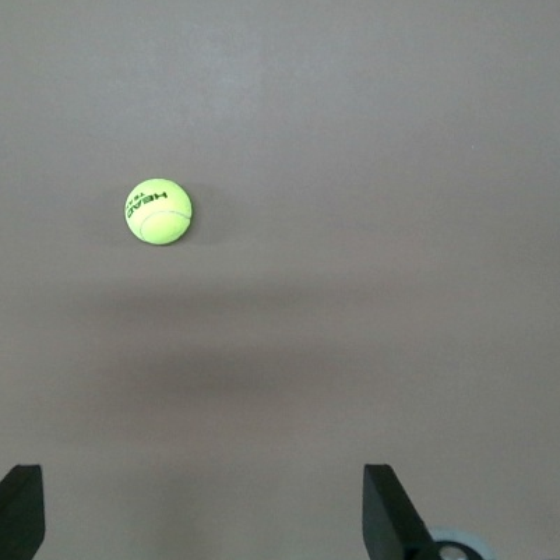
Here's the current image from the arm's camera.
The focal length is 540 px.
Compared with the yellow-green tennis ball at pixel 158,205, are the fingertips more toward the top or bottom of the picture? Bottom.
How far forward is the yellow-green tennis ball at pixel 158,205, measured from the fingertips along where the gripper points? Around 36.7 cm.
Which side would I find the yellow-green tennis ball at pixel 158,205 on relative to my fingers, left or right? Left.
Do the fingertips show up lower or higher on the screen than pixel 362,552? Higher.
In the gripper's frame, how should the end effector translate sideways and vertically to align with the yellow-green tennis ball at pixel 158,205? Left: 6.8 cm and up: 9.1 cm.
